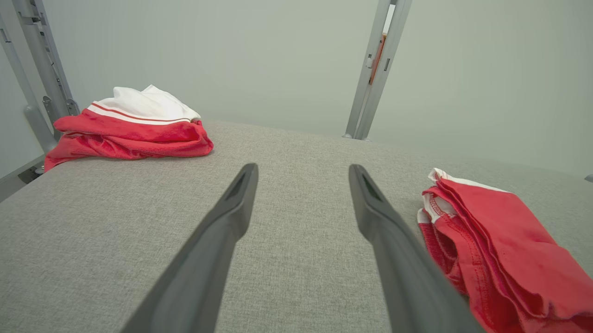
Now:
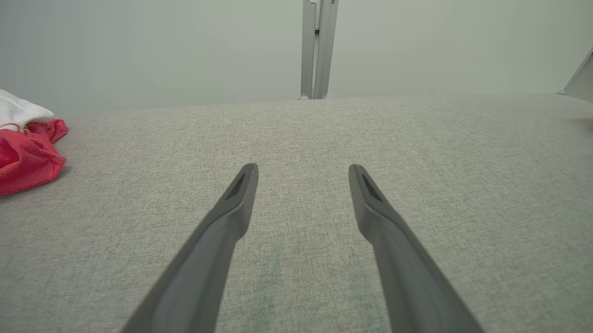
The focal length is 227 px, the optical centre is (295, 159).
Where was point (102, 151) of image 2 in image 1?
[228, 145]
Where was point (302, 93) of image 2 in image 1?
[346, 132]
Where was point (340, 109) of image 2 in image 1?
[376, 150]
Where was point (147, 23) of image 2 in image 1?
[247, 61]
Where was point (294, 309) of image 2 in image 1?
[337, 240]
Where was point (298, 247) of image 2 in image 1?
[341, 216]
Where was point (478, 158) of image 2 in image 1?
hidden
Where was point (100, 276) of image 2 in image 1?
hidden
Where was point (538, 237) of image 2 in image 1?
hidden
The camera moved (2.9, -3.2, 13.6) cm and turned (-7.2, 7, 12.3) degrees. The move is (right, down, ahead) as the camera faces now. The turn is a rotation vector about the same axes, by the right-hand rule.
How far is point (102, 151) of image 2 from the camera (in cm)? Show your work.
Match in image 1: (228, 145)
Lens distortion: too large to triangulate
Estimated depth: about 21.8 cm
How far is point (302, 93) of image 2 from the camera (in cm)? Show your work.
Match in image 1: (346, 132)
Lens distortion: small
With the camera's turn undone = (346, 132) rotated by (7.2, -7, -12.3) degrees = (309, 96)
Disparity in x = 309 - 302 = 7 px, too small to triangulate
Estimated depth: about 64.5 cm
